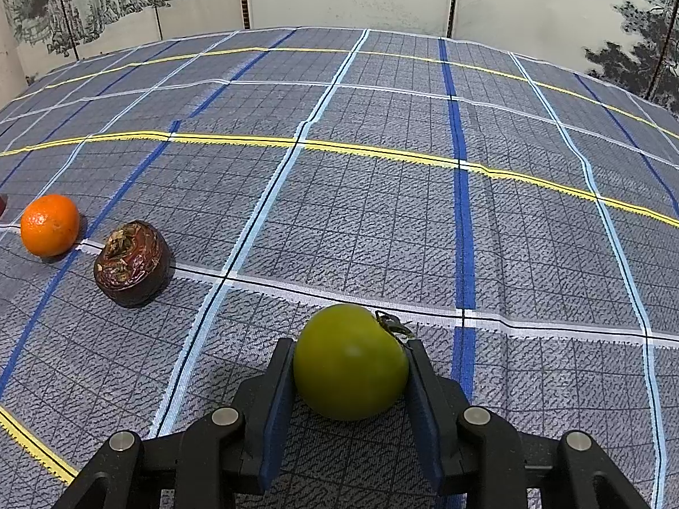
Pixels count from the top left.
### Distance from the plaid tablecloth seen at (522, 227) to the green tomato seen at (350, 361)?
roughly 129 mm

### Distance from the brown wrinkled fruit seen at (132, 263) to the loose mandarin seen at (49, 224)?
roughly 75 mm

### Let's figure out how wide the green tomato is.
roughly 34 mm

